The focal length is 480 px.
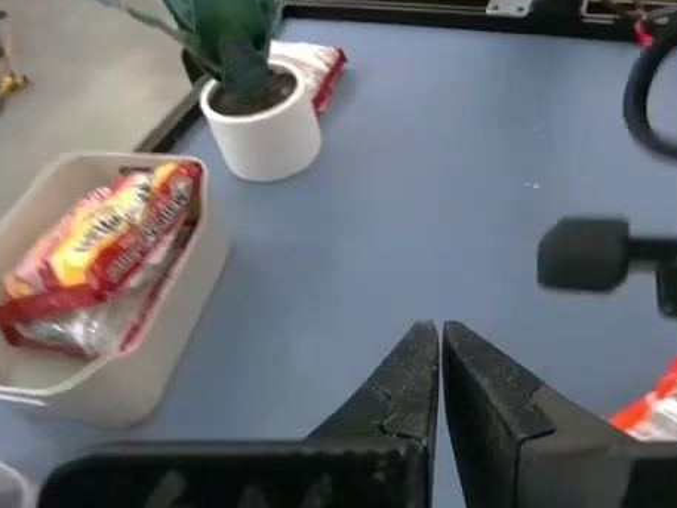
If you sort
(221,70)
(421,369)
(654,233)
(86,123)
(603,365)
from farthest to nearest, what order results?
(86,123), (221,70), (654,233), (603,365), (421,369)

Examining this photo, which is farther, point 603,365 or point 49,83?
point 49,83

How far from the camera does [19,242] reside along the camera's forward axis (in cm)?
38.8

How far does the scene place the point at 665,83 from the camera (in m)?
0.467

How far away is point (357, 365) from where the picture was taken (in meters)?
0.341

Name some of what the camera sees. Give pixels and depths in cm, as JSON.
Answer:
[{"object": "noodle packet", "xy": [665, 405], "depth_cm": 24.2}, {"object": "plant", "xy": [255, 98], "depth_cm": 44.8}, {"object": "dark red packet", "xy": [102, 262], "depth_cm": 32.7}]

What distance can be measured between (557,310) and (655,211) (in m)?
0.135

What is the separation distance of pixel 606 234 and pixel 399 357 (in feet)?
0.564

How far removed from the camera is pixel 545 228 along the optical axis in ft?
1.257

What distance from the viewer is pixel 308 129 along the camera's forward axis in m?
0.466

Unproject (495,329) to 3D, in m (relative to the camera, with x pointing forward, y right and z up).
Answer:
(0.337, 0.114, -0.055)

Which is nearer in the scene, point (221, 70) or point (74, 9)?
point (221, 70)

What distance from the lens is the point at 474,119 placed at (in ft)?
1.598

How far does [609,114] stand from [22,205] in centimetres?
52.6

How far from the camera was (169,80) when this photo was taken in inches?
94.03

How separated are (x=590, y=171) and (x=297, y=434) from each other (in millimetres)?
335

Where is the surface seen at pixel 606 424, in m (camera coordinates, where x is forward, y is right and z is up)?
(0.058, 0.035, -0.022)

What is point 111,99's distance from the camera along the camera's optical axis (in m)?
2.372
